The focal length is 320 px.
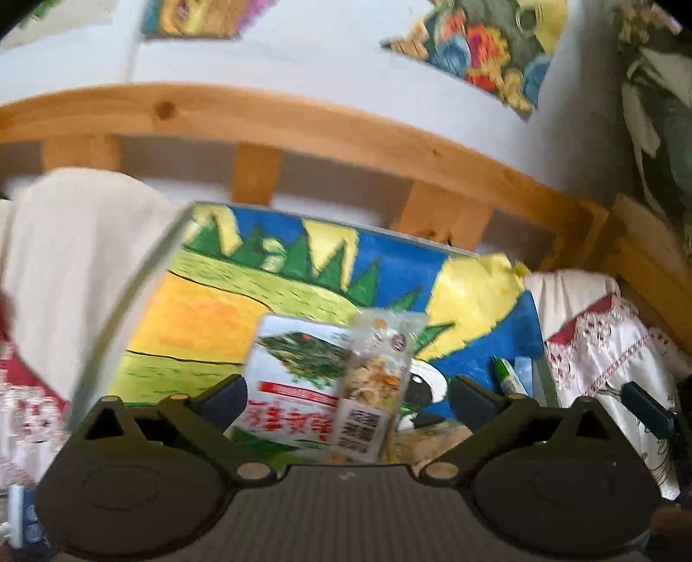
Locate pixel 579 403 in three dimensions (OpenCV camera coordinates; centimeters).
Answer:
(7.5, 3.3, 8.0)

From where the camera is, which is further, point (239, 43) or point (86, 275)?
point (239, 43)

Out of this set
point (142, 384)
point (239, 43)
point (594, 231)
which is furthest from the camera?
point (594, 231)

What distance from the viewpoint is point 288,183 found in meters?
0.32

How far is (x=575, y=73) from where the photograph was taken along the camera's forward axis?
0.972 feet

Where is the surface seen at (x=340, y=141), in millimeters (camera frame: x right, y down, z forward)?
(-8, -156, 287)

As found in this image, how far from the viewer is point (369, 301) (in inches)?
11.37

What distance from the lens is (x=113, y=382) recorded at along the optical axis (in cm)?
18.4

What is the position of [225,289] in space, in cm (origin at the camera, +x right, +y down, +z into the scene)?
(-10.6, -1.0, 26.4)

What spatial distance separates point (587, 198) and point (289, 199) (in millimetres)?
503

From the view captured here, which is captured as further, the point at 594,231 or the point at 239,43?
the point at 594,231

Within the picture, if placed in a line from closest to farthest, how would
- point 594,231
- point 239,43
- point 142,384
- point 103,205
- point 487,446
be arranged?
point 487,446
point 142,384
point 103,205
point 239,43
point 594,231

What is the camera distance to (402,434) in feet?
0.67

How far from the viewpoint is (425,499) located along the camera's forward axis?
0.05 m

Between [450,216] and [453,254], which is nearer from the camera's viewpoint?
[453,254]

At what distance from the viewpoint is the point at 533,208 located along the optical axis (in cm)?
36.4

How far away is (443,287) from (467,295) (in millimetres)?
27

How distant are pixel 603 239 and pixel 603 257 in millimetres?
32

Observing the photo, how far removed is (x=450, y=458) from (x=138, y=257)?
11.40 inches

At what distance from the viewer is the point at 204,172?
29.6 cm

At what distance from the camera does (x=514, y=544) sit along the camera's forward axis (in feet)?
0.12

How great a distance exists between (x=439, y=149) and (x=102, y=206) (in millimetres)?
344

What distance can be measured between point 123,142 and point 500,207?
1.454 feet
